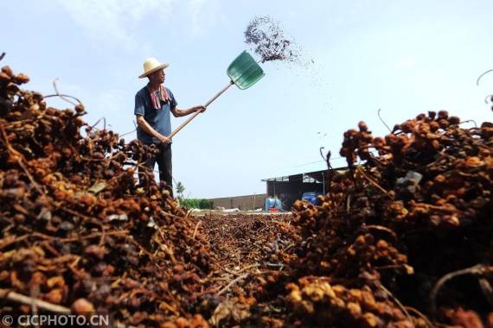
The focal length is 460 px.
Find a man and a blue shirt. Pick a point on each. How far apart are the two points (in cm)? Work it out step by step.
Man: pixel (158, 118), depth ≈ 478.4 cm
Blue shirt: pixel (153, 115), depth ≈ 478.9 cm
Offset across the image ≈ 6.6 cm
Depth offset = 478.9 - 478.4 = 0.5 cm
Straight-line distance = √(offset across the image² + depth offset²) = √(6.6² + 0.5²) = 6.6 cm
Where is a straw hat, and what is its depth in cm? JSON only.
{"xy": [151, 66], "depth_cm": 484.5}
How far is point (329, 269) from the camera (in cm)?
231.4
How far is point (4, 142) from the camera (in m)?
2.329
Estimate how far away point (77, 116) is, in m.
2.514
